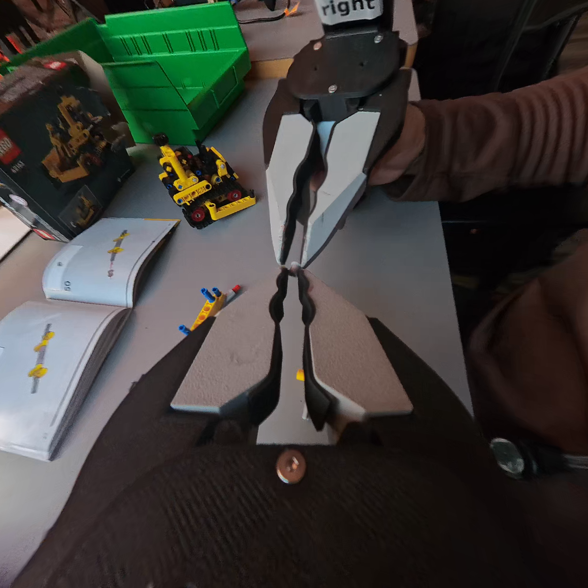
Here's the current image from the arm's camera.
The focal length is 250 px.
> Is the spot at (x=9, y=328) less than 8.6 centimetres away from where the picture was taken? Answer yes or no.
no
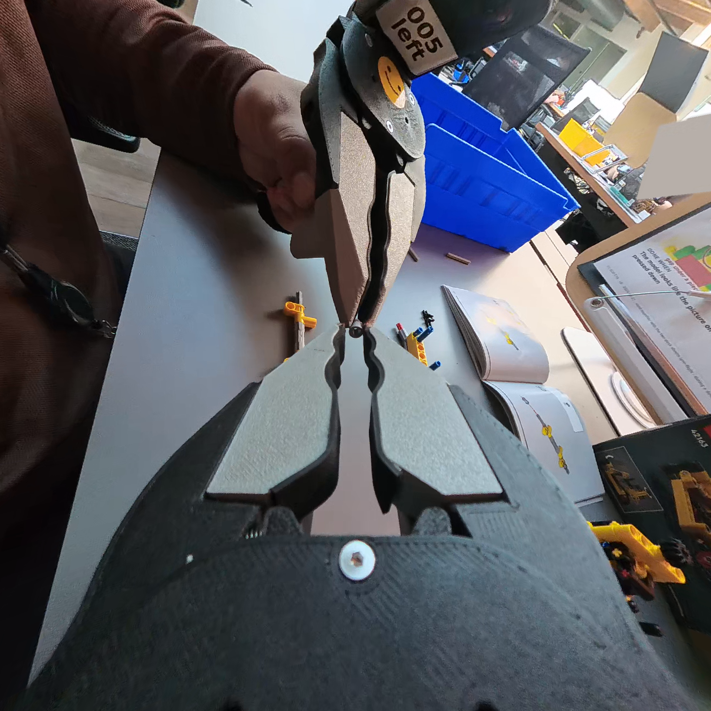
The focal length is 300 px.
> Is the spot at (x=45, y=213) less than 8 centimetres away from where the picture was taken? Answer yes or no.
no
